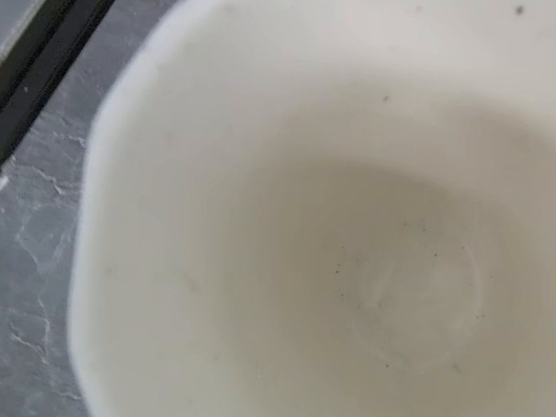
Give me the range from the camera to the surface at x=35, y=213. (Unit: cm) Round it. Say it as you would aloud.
Twenty-two centimetres
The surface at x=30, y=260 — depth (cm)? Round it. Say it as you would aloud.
Twenty-two centimetres
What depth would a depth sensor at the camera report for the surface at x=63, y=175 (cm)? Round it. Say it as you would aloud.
Twenty-two centimetres
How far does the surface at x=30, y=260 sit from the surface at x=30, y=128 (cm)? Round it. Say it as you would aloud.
Five centimetres
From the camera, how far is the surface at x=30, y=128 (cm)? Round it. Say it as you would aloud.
Twenty-three centimetres
